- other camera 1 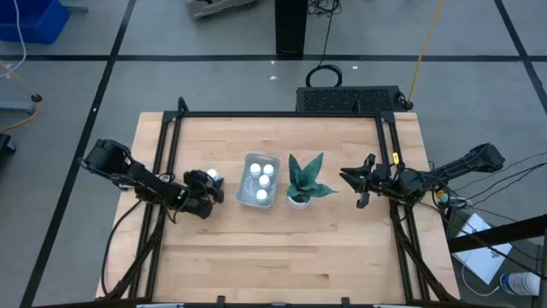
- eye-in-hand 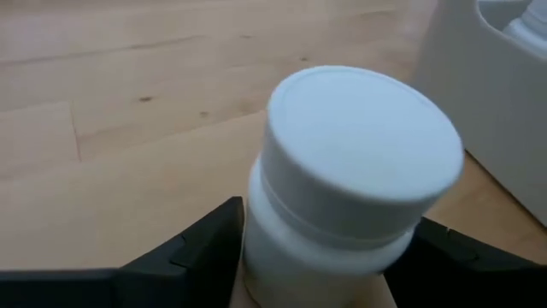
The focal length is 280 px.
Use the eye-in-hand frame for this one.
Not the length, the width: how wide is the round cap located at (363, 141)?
about 3.8 cm
